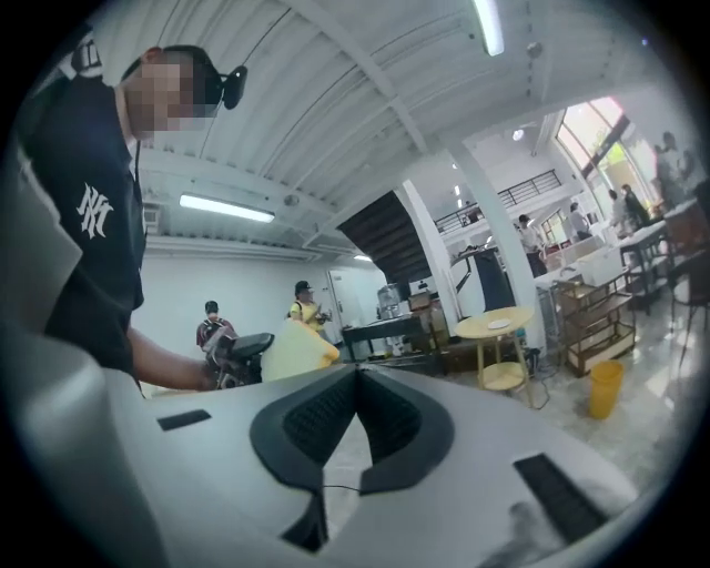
Okay, the round wooden table near (506,330) versus the spot at pixel (478,325): which one's closer to the camera?
Answer:
the round wooden table near (506,330)
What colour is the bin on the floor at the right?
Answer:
Yellow-orange
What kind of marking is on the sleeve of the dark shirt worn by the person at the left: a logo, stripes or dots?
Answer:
Logo
Is the spot at pixel (374,292) less than 2.7 metres away from where the picture was taken? Answer yes or no.
Answer:
no
How much is the distance from the spot at pixel (374,292) to the round wooden table near (506,330)? A rough figure will do.
Answer:
5.1 metres
How far would I have to move to get from the spot at pixel (210,361) to the spot at pixel (478,325) in a straight line? A rough figure will do.
Answer:
1.4 metres
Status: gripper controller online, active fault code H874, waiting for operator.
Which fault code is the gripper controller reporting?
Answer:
H874
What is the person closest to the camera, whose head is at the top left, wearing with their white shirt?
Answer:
Their shirt is dark, not white; they also wear a dark cap.
